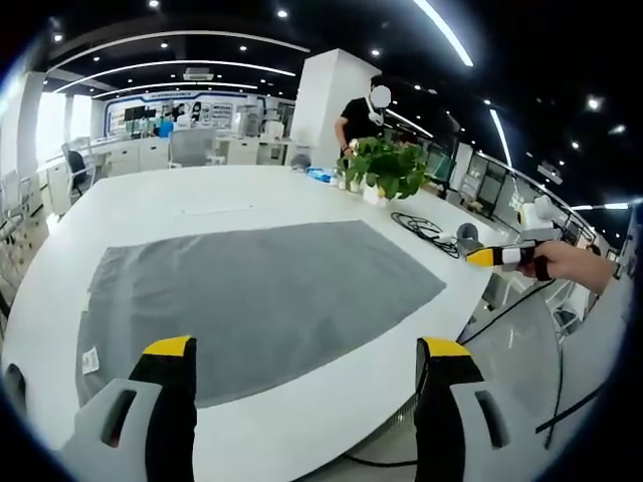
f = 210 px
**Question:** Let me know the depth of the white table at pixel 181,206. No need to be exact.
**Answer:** 21 inches

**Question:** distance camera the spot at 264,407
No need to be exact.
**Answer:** 7 inches

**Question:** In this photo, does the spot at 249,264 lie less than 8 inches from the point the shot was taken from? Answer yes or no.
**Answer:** no

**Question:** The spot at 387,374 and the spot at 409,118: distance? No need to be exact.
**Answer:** 240 inches

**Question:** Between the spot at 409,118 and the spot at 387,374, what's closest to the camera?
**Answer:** the spot at 387,374

